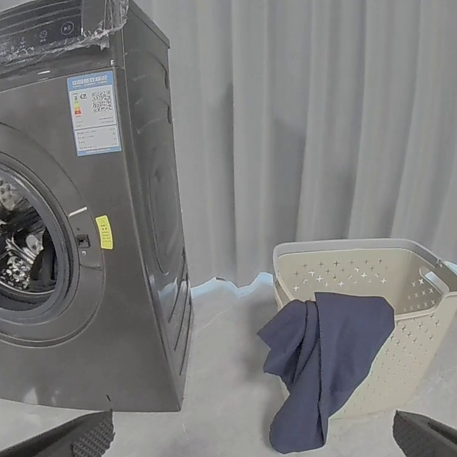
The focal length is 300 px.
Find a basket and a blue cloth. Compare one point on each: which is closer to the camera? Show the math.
Basket: at (424, 293), depth ~ 65.8 cm
Blue cloth: at (323, 343), depth ~ 45.9 cm
Comparison: 45.9 < 65.8
Closer to the camera: blue cloth
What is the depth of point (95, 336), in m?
0.539
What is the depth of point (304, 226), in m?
1.037
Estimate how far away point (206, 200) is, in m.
1.036
